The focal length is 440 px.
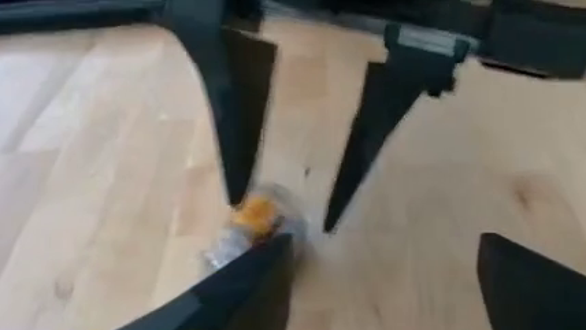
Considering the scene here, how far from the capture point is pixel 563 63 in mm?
120

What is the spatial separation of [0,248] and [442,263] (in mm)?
257

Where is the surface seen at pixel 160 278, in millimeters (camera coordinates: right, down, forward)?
(-71, 62, 249)

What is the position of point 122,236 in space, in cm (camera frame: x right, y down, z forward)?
(-9.9, 4.2, 27.2)

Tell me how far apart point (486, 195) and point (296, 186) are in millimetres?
114

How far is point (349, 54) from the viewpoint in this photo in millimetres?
358

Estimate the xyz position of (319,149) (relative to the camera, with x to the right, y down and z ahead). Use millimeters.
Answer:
(18, -10, 294)

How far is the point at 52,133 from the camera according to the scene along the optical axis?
34.5 centimetres

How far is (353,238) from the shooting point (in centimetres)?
24.5

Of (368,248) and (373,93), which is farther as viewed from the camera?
(368,248)

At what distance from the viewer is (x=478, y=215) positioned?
24.2 centimetres

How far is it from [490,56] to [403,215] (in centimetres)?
13.8

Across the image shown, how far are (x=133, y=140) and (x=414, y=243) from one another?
20.8 centimetres

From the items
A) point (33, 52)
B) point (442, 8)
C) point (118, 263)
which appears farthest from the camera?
point (33, 52)

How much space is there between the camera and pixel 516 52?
12.4 centimetres

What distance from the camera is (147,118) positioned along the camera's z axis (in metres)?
0.341

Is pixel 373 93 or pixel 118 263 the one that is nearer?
pixel 373 93

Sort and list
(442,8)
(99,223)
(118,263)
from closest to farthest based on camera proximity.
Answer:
(442,8)
(118,263)
(99,223)

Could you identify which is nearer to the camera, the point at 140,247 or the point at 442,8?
the point at 442,8

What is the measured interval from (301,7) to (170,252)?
0.164m

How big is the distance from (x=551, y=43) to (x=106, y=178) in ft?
0.897

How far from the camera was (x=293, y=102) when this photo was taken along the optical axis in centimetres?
32.9

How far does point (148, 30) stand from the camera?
422 mm
